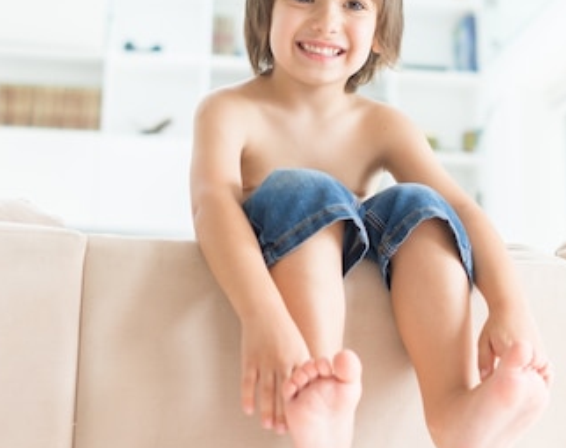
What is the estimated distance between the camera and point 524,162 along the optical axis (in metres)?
4.96

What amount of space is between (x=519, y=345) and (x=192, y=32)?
14.0 feet

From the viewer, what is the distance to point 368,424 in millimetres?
1100

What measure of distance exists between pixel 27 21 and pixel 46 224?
3498 millimetres

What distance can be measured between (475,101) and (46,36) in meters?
2.22

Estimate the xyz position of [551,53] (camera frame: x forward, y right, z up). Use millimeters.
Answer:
(4494, 1165, 747)

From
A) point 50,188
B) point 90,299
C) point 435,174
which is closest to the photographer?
point 90,299

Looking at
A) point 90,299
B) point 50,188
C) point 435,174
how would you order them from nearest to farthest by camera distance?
point 90,299
point 435,174
point 50,188

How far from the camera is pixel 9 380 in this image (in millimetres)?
1001

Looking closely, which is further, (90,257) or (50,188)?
(50,188)

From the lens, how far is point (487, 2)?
516cm

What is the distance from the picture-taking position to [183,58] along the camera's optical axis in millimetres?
4805

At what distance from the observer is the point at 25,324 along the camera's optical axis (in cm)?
101

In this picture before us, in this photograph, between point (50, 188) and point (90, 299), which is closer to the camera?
point (90, 299)

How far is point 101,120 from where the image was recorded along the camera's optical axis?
479 centimetres

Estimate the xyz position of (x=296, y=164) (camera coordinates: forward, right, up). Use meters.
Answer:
(1.36, 0.02, 0.08)

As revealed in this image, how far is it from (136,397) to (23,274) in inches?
6.7

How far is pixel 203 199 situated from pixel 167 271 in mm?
137

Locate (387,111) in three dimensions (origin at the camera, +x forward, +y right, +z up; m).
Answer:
(1.42, 0.15, 0.16)

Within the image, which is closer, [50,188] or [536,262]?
[536,262]

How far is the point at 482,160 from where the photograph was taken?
16.8 feet

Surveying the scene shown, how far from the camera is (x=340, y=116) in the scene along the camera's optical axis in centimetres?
141

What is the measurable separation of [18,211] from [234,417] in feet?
1.17
